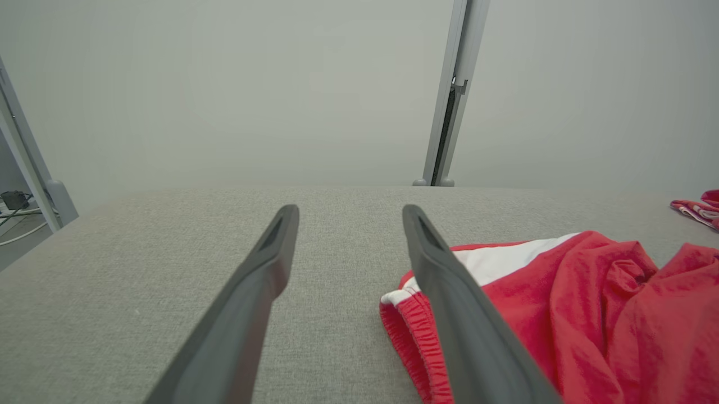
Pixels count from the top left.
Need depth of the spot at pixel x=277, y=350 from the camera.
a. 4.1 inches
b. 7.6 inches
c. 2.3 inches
b
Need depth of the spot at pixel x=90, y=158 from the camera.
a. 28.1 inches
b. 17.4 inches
a
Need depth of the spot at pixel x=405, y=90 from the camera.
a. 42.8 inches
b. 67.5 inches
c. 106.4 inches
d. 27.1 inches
d
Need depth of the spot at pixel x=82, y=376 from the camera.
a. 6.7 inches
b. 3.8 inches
a
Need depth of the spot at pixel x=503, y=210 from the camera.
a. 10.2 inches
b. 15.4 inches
b
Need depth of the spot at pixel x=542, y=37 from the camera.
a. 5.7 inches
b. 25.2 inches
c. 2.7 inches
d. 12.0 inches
b
